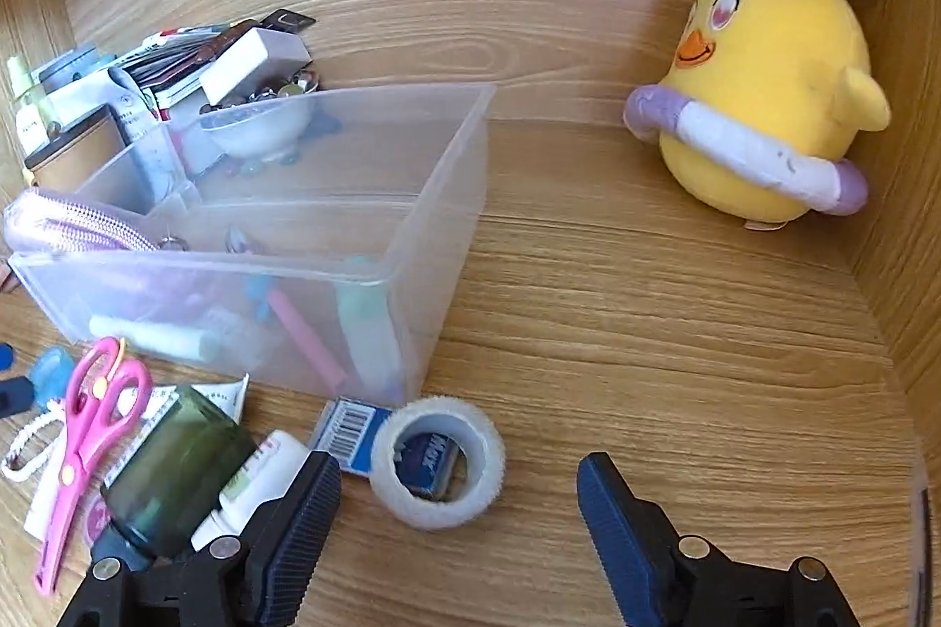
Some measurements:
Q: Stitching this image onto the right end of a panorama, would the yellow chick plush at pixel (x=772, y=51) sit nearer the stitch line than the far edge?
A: No
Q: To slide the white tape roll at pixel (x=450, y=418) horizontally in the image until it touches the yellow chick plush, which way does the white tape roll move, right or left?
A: Right
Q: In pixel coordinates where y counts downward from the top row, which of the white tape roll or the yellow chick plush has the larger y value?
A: The white tape roll
